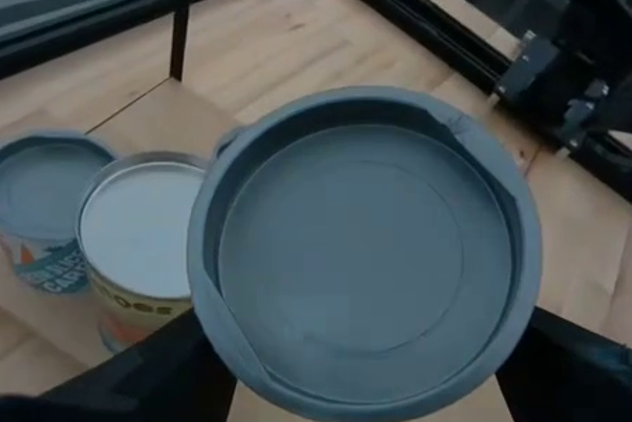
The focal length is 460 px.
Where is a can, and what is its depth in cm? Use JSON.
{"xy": [34, 175], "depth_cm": 21.7}
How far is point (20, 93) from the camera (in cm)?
34.6
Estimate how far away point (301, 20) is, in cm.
52.1
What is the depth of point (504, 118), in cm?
55.8
